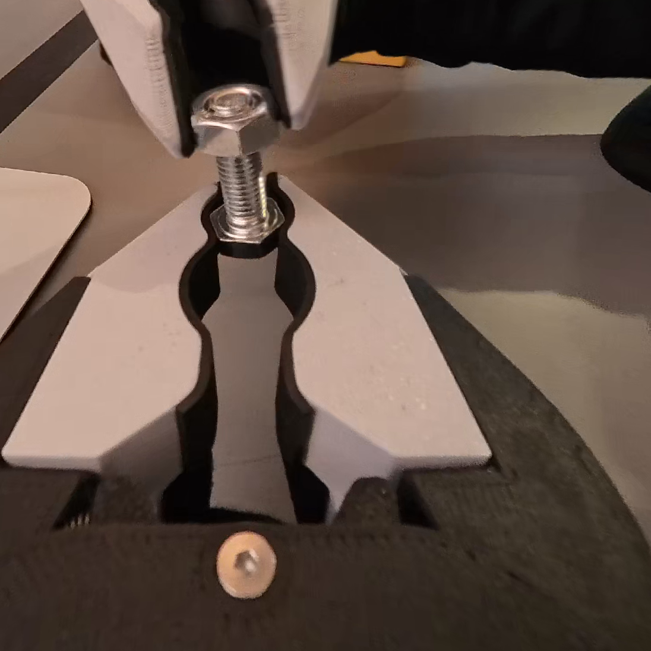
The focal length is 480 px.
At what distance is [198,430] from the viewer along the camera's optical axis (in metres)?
0.07

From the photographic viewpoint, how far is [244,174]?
0.10 meters

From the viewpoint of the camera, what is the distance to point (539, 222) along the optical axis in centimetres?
27.4

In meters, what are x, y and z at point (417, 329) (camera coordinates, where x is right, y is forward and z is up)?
(0.015, 0.088, 0.001)

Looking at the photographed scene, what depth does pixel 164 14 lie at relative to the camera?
0.09 meters

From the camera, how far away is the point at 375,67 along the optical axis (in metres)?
0.36

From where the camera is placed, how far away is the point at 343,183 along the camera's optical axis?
0.925 feet

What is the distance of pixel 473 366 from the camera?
0.272 feet

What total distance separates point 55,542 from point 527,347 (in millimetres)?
212

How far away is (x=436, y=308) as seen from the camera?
9.2 cm

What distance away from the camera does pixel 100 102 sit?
0.32 meters

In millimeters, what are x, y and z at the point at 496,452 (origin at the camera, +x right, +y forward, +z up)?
(22, 73, -15)

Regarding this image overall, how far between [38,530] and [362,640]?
3.7cm

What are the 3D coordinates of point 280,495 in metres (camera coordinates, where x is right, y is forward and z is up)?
(-0.019, 0.188, -0.058)
